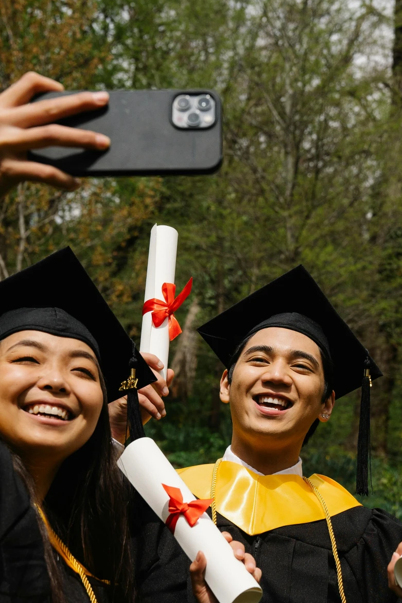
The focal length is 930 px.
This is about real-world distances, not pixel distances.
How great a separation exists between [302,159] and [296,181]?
36 centimetres

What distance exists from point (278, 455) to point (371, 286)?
27.9 feet

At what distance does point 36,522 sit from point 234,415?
3.64 ft

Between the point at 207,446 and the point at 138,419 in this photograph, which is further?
the point at 207,446

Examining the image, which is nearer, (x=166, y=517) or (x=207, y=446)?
(x=166, y=517)

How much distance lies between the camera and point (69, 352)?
7.20 feet

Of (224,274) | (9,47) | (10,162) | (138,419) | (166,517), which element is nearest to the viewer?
(10,162)

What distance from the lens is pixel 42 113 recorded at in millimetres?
1389

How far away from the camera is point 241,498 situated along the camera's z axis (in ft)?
8.93

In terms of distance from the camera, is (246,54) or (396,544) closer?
(396,544)

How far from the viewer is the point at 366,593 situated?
2.59m

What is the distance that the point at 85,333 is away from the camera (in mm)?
2289

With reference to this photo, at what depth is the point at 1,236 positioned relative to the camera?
370 inches

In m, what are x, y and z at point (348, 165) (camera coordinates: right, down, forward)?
(1.68, -1.54, 10.60)

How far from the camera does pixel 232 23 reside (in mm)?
11161

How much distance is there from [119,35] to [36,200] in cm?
630

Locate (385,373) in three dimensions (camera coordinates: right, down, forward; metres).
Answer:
(2.63, 1.02, 13.07)

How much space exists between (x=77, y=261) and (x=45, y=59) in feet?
25.6

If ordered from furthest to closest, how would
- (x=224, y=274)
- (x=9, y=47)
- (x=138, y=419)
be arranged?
(x=224, y=274) → (x=9, y=47) → (x=138, y=419)

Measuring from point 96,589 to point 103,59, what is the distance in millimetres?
10626

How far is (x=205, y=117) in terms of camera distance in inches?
55.8

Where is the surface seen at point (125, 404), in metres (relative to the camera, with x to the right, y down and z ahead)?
(-0.24, 0.32, 2.91)

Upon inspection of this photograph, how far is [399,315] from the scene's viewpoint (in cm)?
1116
